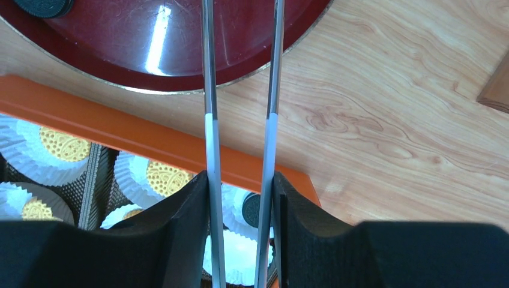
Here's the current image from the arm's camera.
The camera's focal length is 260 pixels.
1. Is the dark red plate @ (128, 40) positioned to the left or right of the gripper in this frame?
Left.
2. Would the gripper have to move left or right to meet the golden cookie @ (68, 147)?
Left.
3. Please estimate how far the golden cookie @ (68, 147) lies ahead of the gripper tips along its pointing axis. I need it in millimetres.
73 mm.
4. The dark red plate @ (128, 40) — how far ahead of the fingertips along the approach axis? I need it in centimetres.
13 cm.
